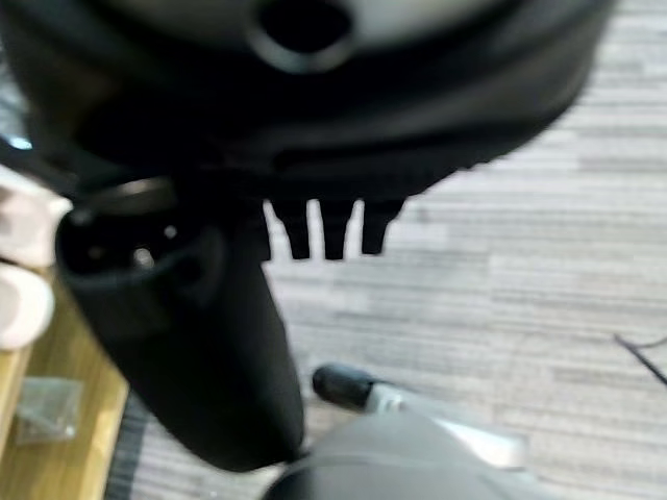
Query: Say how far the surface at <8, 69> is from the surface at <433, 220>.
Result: 59.3 centimeters
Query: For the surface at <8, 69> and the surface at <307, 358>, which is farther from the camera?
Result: The surface at <307, 358>
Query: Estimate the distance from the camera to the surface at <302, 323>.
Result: 58.3 centimeters
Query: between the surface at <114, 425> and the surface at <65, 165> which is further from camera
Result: The surface at <114, 425>
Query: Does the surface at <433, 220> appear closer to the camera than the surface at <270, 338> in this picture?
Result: Nope
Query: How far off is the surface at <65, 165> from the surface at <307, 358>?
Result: 53.7 centimeters
